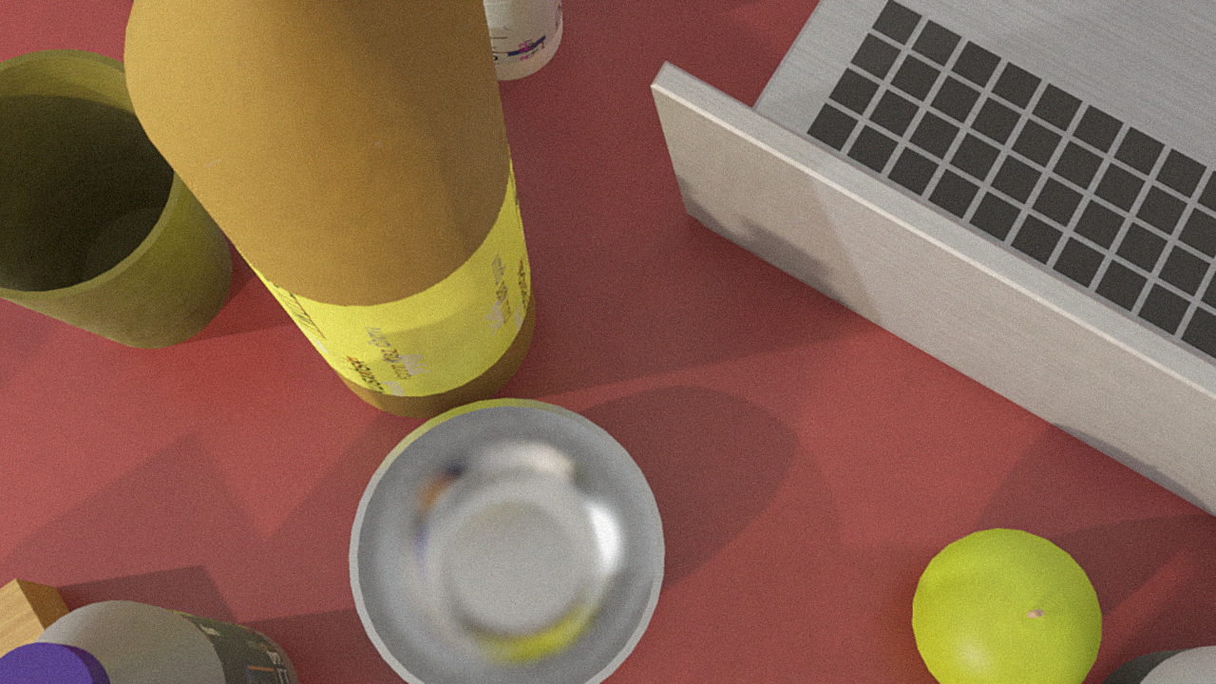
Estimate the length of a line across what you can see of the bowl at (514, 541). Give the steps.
True size ≈ 11.4 cm
Edges: (351, 541), (663, 541)
Size in the image = 663 - 351 = 312 px
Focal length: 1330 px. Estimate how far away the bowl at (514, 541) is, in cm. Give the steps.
Distance from the camera = focal length · true size / size in the image = 1330 · 11.4 / 312 = 48.6 cm
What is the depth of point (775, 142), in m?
0.354
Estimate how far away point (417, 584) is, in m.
0.510
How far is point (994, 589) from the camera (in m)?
0.460
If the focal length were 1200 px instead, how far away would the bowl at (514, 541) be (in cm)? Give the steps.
Distance from the camera = focal length · true size / size in the image = 1200 · 11.4 / 312 = 43.8 cm
